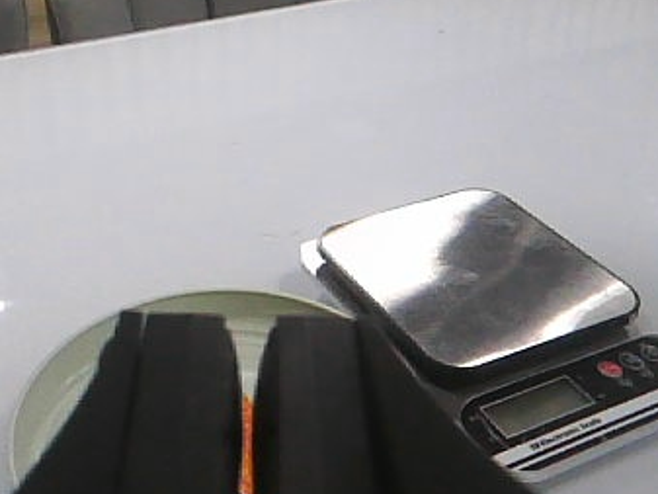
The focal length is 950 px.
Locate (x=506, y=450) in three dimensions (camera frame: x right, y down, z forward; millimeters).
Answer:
(80, 91, 456)

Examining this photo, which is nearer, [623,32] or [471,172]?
[471,172]

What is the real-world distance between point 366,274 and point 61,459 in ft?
1.50

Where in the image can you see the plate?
(63, 391)

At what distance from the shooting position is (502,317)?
0.52 metres

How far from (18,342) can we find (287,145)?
0.29 metres

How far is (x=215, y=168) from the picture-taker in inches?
27.87

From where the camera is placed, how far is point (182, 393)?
97mm

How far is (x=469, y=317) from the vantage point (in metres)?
0.51

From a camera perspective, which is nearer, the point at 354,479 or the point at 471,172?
the point at 354,479

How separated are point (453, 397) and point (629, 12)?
671 mm

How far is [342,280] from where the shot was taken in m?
0.54

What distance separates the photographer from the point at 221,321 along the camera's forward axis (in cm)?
11.2

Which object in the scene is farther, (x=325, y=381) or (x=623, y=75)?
(x=623, y=75)

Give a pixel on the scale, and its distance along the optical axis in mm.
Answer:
[473, 282], 539 mm

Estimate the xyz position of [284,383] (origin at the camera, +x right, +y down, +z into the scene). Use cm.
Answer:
(-0.5, 1.4, 10.3)

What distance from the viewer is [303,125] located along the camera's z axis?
774mm

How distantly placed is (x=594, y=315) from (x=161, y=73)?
0.48 m

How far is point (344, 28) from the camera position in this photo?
95.9cm
